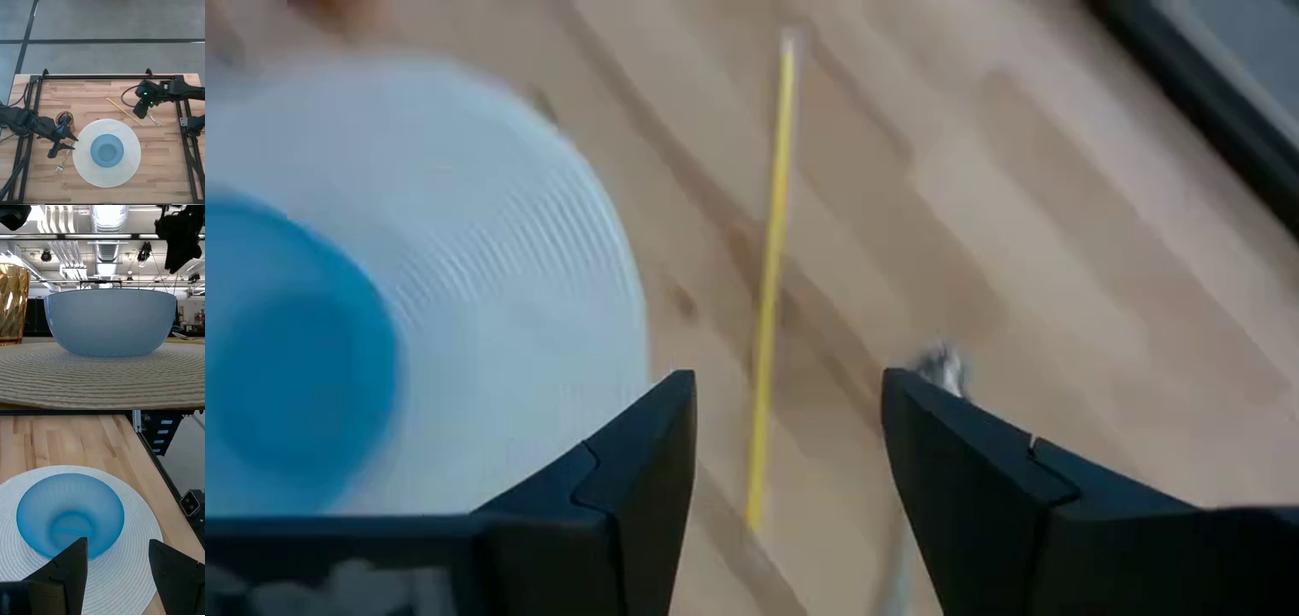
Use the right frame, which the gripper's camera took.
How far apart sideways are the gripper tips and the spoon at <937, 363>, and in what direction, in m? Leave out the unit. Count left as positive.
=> -0.085
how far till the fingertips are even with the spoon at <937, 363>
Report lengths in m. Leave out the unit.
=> 0.159
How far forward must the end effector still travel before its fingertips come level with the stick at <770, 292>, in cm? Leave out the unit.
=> 18.6
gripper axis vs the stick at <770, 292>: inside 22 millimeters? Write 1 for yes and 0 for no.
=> 0
